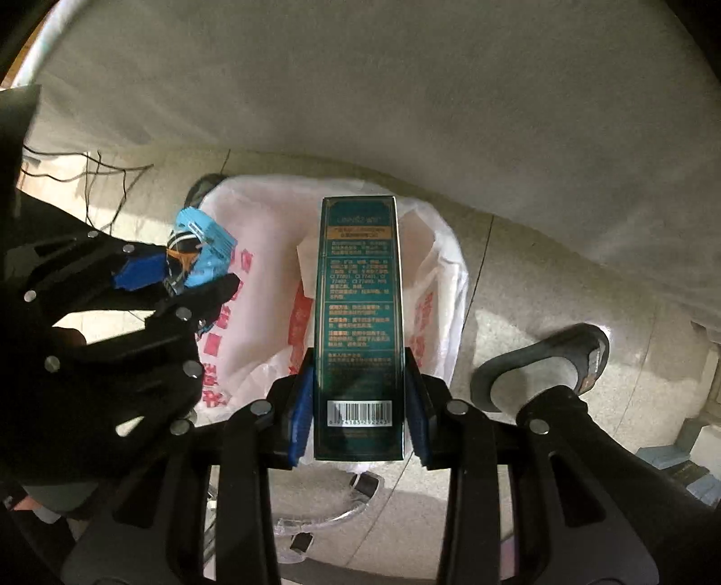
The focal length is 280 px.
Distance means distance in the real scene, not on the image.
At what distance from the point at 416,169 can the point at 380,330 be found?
0.134 meters

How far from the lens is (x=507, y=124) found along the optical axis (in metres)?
0.094

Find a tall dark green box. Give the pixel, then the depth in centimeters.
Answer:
(359, 306), 11.3 centimeters

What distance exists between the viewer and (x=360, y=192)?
196 mm

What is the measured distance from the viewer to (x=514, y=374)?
353 millimetres

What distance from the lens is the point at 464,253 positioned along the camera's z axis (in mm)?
408

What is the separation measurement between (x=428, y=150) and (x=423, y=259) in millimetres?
101

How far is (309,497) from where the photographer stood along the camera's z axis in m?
0.441

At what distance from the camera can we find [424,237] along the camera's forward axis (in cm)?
20.3

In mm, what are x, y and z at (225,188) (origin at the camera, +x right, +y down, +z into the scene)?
(-117, -88, 209)

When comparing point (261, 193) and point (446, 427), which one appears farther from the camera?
point (261, 193)

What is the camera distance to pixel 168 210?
0.471 metres

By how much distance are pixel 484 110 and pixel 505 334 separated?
390 mm

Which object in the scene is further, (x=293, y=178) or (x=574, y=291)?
(x=574, y=291)

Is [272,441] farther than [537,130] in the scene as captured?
No

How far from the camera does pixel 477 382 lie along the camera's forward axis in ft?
1.307

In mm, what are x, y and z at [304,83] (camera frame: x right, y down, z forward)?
(-28, -103, 109)

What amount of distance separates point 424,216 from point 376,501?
537 mm
